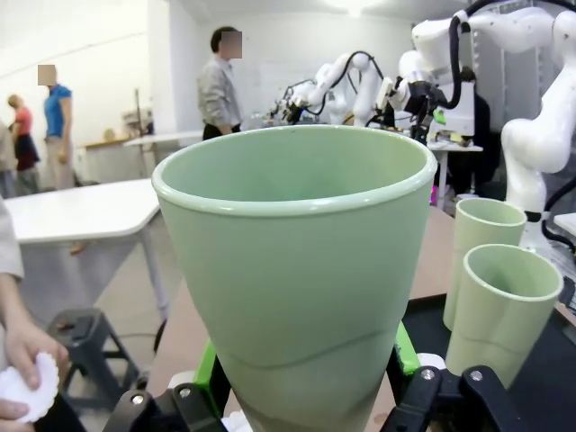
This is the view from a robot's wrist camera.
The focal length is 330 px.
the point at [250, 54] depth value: 14.6ft
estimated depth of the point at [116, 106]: 13.7ft
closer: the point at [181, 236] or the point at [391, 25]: the point at [181, 236]
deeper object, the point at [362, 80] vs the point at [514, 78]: the point at [514, 78]
